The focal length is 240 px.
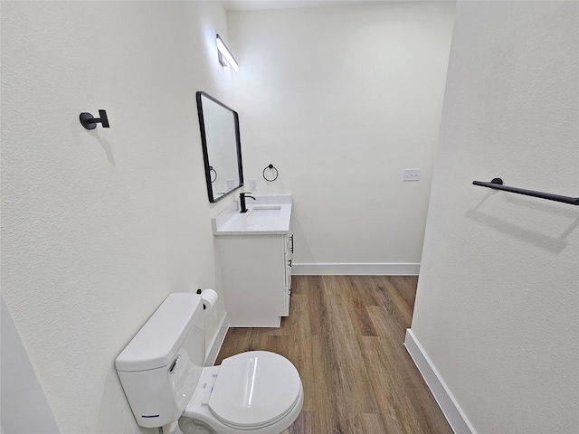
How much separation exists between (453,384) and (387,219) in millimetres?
1595

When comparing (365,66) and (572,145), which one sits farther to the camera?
(365,66)

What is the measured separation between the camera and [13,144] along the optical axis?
19.6 inches

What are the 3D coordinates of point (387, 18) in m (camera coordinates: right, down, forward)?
(0.85, -1.73, 2.12)

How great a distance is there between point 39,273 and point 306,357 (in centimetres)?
160

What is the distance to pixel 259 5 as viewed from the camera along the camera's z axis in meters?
2.08

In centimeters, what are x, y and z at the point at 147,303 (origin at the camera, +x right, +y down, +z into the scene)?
(-55, 33, 95)

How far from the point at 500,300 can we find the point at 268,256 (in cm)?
131

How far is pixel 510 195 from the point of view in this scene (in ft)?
3.03

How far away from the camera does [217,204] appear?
1.85 meters

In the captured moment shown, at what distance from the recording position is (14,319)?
0.49 meters

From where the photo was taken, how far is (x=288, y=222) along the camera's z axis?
6.28ft

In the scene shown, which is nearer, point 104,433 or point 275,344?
point 104,433

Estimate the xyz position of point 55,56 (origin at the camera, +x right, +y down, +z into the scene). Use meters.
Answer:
(-0.57, -0.39, 0.60)

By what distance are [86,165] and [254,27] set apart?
2187 millimetres

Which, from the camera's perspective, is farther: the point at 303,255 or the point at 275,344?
the point at 303,255

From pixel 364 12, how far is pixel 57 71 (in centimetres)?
242

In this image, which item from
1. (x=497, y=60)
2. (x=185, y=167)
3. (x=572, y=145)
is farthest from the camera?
(x=185, y=167)

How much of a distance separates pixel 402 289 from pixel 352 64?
2235 mm

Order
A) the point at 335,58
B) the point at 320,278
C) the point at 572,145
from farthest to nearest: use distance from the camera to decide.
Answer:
the point at 320,278
the point at 335,58
the point at 572,145

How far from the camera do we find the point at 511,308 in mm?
925

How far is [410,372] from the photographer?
159 cm

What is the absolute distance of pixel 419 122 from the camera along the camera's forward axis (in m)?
2.32
